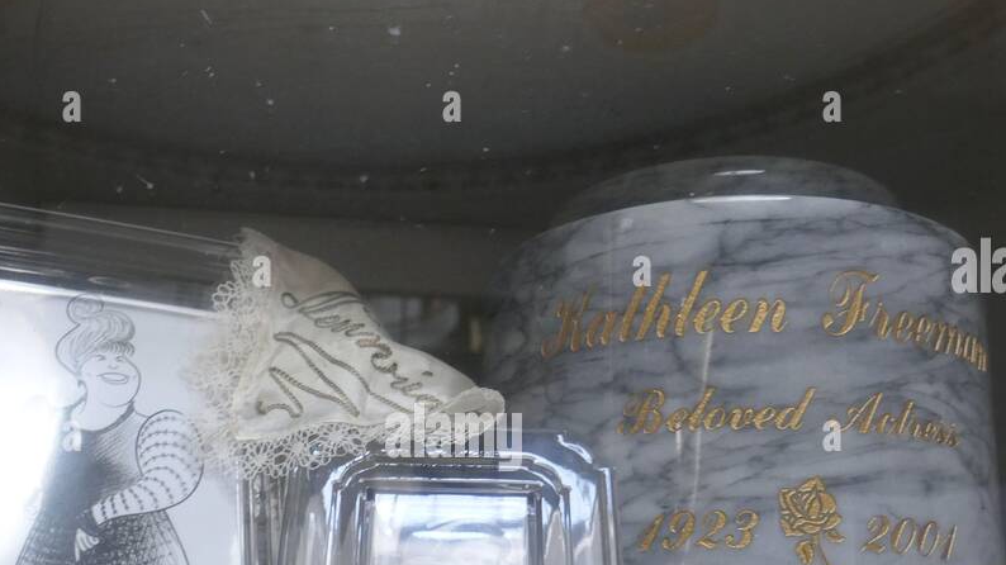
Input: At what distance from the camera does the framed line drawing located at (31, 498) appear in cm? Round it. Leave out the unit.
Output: 61
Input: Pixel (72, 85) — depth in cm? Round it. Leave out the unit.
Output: 67
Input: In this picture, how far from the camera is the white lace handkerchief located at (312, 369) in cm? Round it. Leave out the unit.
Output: 63
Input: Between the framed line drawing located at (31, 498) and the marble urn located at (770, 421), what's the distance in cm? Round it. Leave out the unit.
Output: 28
